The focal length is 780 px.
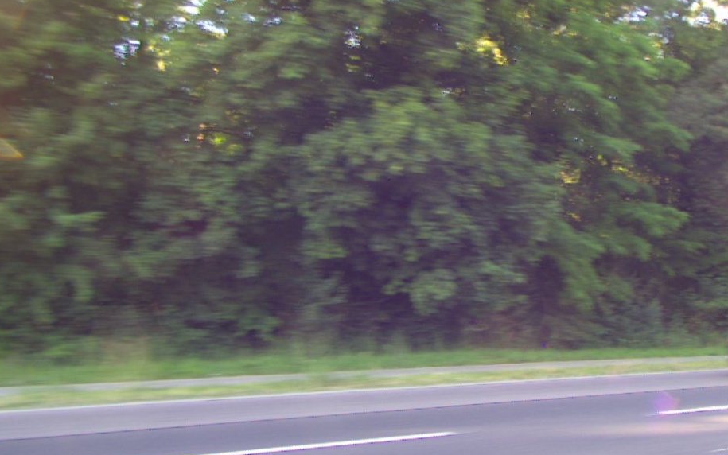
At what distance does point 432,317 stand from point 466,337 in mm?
977

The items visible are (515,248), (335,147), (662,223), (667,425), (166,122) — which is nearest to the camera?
(667,425)

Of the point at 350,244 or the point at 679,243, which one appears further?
the point at 679,243

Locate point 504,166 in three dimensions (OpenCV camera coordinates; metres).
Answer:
(3.00, -1.23, 16.66)

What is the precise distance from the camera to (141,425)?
7.86m

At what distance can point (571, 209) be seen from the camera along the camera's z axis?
70.6 ft

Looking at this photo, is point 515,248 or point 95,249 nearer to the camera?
point 95,249

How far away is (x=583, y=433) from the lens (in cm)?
768

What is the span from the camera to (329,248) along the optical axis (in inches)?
643

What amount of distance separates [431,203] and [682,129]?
9679mm

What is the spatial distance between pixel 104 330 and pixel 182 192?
10.1ft

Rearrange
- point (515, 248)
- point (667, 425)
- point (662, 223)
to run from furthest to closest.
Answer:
point (662, 223), point (515, 248), point (667, 425)

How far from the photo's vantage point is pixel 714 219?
23927 millimetres

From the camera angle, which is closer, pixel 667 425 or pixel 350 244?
pixel 667 425

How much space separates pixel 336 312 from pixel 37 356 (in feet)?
22.5

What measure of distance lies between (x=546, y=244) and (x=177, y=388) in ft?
38.2

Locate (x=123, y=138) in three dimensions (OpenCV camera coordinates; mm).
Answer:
(-4941, -1743, 16514)

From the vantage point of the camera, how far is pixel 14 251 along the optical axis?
1555 centimetres

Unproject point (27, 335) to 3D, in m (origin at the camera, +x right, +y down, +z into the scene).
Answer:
(-6.15, 1.91, 14.50)

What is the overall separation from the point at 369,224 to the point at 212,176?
3325 millimetres

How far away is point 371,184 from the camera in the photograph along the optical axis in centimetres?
1669

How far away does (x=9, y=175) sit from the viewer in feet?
49.5

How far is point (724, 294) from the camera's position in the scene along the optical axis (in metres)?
23.3
